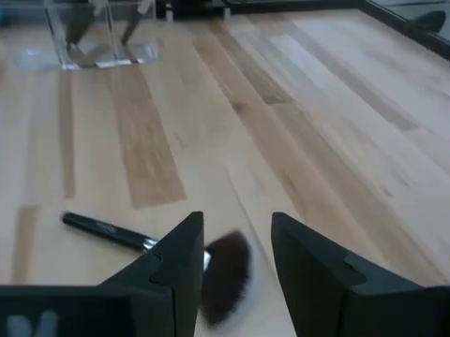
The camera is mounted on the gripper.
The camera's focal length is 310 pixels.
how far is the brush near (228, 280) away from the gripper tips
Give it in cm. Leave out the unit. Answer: 12
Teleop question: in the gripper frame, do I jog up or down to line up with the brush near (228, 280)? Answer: down
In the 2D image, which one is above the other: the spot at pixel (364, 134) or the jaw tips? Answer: the spot at pixel (364, 134)
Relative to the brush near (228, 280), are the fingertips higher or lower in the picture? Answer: higher
